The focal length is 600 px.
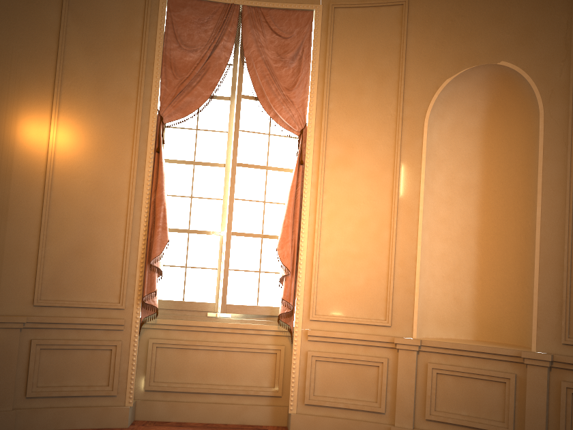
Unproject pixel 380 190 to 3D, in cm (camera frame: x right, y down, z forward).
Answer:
(81, -21, 516)

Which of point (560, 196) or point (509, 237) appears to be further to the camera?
point (509, 237)

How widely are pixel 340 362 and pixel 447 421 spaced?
3.22 ft

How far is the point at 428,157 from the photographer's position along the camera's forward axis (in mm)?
5099

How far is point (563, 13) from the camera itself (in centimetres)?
457

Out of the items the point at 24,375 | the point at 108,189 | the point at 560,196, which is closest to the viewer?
the point at 560,196

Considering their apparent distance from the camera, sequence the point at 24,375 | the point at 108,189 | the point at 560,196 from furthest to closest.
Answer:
the point at 108,189 → the point at 24,375 → the point at 560,196

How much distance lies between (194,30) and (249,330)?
2693 millimetres

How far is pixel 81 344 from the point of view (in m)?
4.91

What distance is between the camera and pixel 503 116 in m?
5.17

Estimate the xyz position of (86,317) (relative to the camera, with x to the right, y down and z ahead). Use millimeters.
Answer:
(-1627, 840, 4970)

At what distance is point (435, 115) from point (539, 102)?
0.87 m

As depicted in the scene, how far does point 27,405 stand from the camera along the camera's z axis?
187 inches

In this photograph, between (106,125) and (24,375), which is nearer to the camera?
(24,375)

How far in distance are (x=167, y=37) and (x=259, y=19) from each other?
83cm

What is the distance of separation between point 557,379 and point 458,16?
118 inches

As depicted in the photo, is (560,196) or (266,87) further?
(266,87)

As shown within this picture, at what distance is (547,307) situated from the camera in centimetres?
436

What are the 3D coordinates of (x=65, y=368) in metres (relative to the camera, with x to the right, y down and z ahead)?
(-1.77, 1.23, 4.88)

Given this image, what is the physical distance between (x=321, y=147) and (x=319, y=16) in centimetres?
120

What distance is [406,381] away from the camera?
15.8ft

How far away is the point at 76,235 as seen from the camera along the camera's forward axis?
4.99 metres

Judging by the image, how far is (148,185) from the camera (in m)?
5.22
